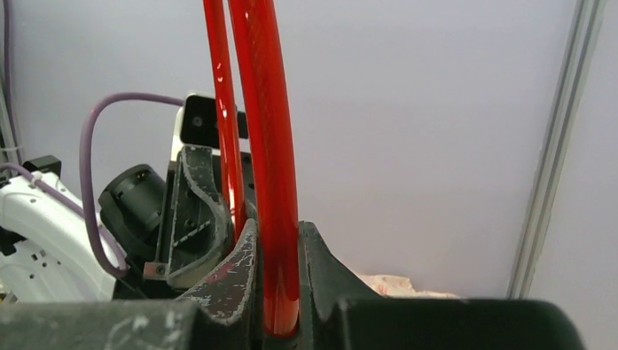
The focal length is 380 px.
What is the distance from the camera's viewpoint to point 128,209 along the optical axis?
333 mm

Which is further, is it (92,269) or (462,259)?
(462,259)

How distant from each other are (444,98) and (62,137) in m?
0.716

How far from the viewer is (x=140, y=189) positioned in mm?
337

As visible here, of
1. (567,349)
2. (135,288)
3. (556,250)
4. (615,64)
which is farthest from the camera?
(556,250)

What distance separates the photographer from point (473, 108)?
733 millimetres

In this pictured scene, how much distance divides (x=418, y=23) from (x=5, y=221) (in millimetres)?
662

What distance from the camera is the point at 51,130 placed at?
69.1 centimetres

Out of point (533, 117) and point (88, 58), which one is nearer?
point (88, 58)

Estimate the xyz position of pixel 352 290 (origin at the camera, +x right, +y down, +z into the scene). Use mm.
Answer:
(9, 25, 82)

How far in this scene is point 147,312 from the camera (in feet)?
0.108

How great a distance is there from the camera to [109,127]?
2.301ft

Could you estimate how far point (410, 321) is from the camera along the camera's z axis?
33mm

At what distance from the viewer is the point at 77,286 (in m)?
0.402

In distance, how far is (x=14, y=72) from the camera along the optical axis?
2.149ft

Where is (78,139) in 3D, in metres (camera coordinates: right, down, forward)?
(-0.429, -0.066, 0.699)

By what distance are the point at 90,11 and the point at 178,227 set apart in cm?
57.4

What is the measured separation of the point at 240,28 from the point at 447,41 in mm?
669

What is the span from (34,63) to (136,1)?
214 mm

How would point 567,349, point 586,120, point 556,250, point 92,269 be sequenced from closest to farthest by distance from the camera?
point 567,349 → point 92,269 → point 586,120 → point 556,250

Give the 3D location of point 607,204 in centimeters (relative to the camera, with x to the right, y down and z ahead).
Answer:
(51.1, 5.0, 66.0)

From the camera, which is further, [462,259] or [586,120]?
[462,259]

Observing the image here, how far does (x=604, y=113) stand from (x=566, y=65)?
11.2 centimetres
